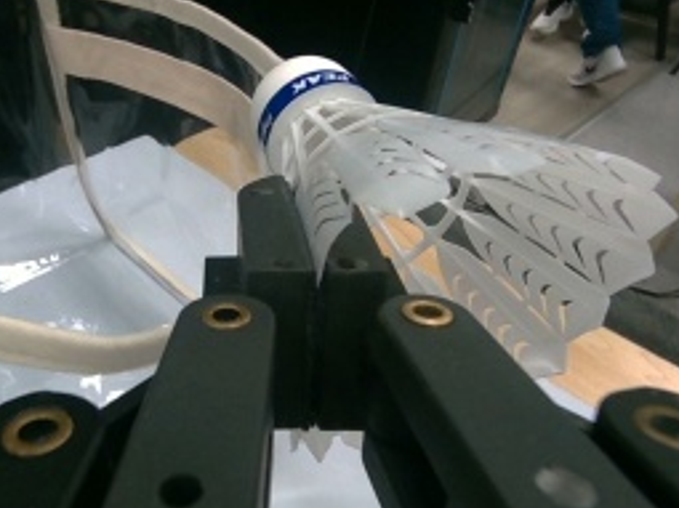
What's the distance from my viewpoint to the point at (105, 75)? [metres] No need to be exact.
0.31 m
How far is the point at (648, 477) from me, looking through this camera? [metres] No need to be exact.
0.06 m
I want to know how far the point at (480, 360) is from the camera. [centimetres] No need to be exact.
7 cm
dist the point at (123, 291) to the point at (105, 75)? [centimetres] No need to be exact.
15 cm
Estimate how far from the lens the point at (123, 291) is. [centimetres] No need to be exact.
39 cm
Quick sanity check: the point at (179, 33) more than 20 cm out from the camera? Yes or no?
Yes
